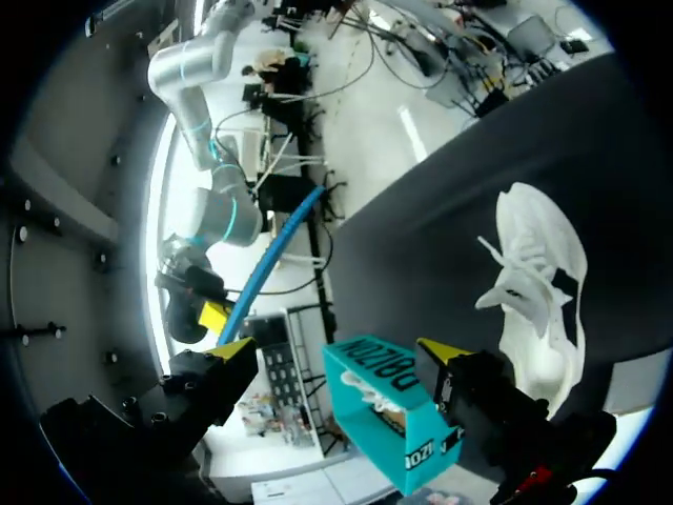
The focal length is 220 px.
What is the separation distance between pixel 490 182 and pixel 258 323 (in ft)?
8.72

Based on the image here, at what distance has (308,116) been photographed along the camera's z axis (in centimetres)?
303.4

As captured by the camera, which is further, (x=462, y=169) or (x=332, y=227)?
(x=332, y=227)

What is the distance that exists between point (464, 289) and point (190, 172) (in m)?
3.78

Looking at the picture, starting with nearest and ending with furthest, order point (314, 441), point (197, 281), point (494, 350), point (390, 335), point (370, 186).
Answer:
point (197, 281) → point (494, 350) → point (390, 335) → point (370, 186) → point (314, 441)

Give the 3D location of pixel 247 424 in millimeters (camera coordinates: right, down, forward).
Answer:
(-1375, 2516, 2474)

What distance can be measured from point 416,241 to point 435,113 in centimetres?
116.6

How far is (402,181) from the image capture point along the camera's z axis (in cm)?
45.6

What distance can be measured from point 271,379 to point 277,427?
111.3 cm

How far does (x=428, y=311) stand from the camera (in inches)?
16.67

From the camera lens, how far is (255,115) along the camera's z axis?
3273 millimetres

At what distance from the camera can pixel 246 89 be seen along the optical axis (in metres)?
3.07

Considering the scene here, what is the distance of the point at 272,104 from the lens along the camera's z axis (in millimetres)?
2395

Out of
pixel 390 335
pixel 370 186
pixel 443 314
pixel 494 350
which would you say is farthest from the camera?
pixel 370 186

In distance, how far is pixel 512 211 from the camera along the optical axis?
0.640ft

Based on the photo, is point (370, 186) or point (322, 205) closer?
point (370, 186)

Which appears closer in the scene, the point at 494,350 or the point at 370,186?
the point at 494,350

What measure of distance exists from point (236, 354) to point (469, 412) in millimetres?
98

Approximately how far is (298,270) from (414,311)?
9.175 feet

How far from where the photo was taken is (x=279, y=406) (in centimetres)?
251.2

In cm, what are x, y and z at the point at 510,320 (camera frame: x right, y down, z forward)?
(17.8, 6.4, 17.3)

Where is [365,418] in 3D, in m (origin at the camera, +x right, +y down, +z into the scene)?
(0.089, 0.520, 0.587)

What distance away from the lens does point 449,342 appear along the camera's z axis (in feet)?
1.22
